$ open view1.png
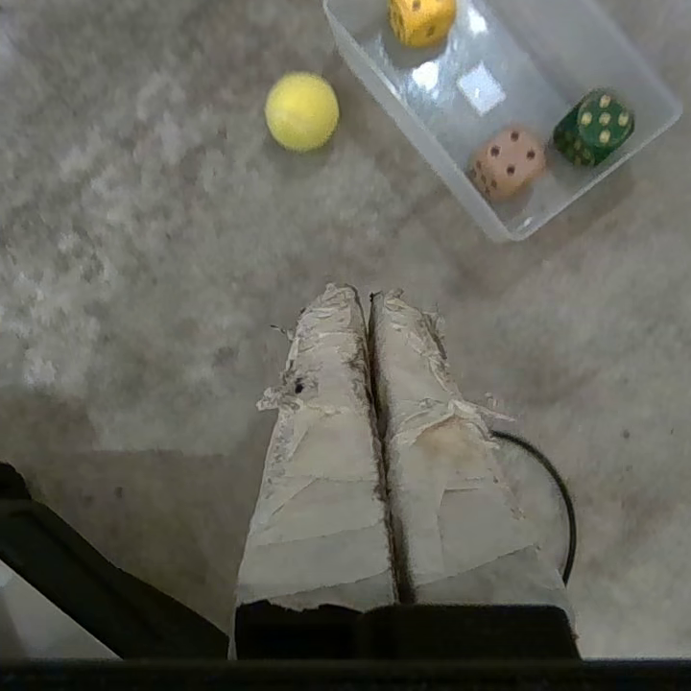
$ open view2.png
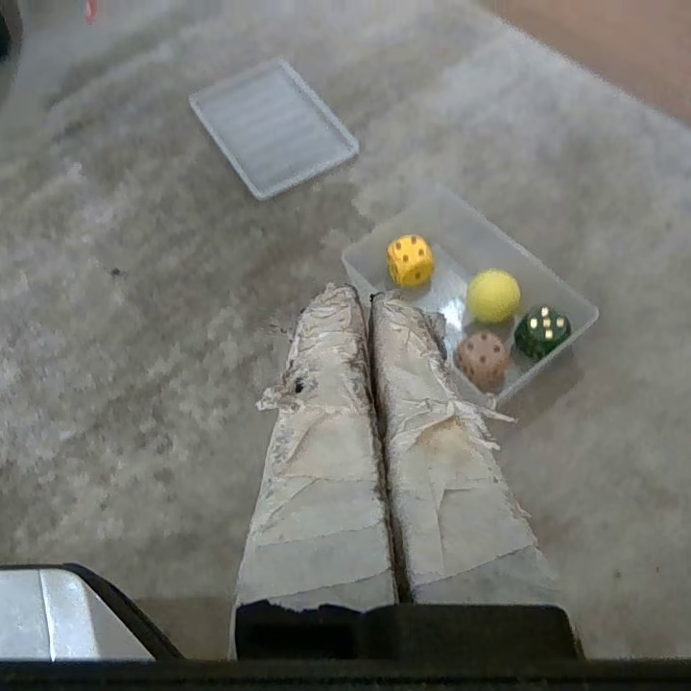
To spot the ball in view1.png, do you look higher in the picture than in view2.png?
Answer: yes
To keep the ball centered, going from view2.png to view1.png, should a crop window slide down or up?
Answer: up
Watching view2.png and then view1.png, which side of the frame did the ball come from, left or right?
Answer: right
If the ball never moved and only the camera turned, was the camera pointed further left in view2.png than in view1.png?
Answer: yes
